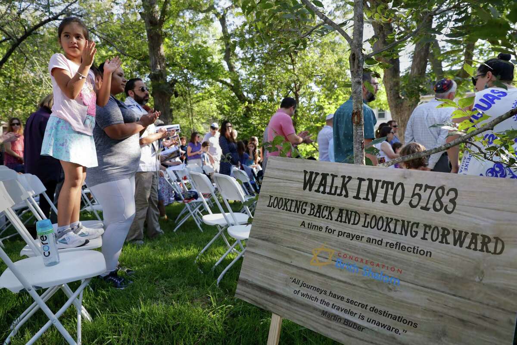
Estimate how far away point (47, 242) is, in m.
1.965
